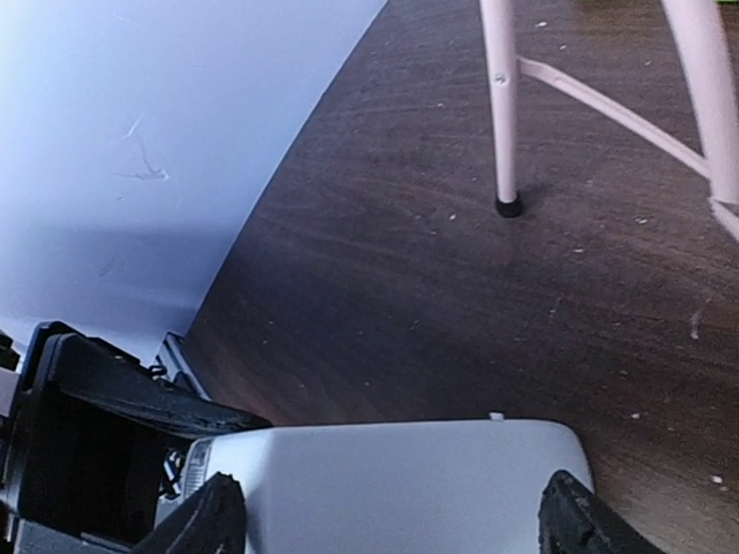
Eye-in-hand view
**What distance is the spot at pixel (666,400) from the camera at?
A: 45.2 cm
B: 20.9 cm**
B

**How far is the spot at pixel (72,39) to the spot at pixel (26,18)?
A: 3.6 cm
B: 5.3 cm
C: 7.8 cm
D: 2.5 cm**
C

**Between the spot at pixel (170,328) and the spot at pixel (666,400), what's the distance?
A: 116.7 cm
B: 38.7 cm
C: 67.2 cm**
C

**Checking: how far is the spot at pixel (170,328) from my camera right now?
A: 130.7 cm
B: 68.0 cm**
B

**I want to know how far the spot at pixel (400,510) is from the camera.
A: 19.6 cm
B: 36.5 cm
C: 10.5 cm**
C

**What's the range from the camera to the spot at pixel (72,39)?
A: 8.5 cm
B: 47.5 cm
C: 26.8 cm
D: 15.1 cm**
B

